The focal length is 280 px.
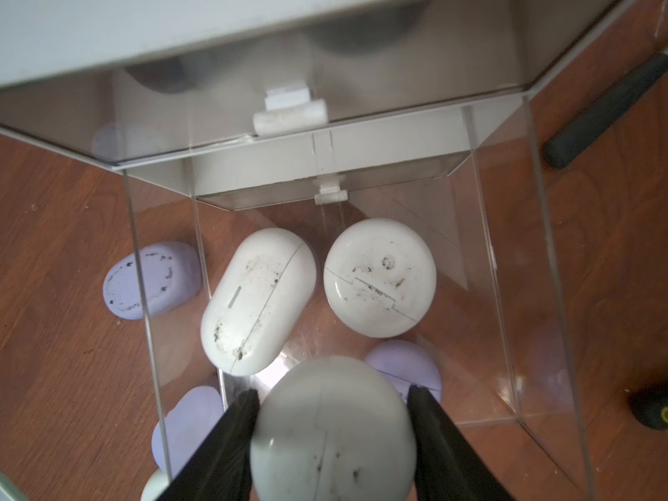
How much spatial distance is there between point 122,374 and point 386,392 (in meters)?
0.214

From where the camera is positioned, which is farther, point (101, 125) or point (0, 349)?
point (0, 349)

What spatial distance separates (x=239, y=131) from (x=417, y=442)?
0.104 meters

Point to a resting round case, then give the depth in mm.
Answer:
(380, 278), 120 mm

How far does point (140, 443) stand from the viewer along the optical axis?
0.675 feet

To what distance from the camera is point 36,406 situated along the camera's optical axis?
0.702 ft

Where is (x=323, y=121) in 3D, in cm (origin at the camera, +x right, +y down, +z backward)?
(-0.3, -3.3, -7.7)

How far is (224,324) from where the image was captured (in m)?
0.123

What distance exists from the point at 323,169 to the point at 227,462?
0.117 m

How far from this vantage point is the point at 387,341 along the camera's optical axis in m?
0.179

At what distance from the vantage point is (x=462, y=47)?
0.223ft

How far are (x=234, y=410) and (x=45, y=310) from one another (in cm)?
22.4

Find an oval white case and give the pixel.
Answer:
(257, 302)

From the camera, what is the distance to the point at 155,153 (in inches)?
3.98

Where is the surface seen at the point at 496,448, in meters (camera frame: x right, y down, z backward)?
(0.102, 0.116, -0.179)

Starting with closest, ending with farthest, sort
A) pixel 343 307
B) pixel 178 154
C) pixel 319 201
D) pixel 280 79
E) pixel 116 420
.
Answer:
pixel 280 79
pixel 178 154
pixel 343 307
pixel 319 201
pixel 116 420

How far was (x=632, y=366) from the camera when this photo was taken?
0.172 meters

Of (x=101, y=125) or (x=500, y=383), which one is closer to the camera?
(x=101, y=125)

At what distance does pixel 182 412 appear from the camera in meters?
0.175

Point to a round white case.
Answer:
(332,432)
